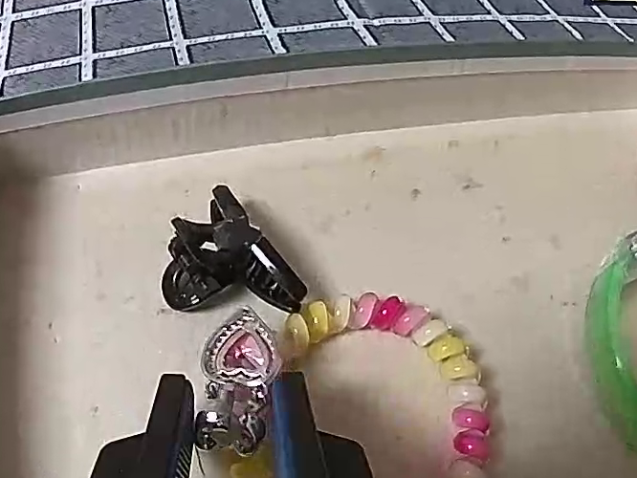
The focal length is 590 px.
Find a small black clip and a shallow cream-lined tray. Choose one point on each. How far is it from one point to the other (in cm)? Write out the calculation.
Small black clip: at (214, 256), depth ≈ 14.8 cm
Shallow cream-lined tray: at (479, 192), depth ≈ 17.9 cm
Difference in the image plane ≈ 8.6 cm
Depth difference = 17.9 - 14.8 = 3.1 cm
Total distance = √(difference in the image plane² + depth difference²) = √(8.6² + 3.1²) = 9.1 cm
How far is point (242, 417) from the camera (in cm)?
12.8
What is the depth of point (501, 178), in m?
0.184
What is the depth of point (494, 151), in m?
0.191
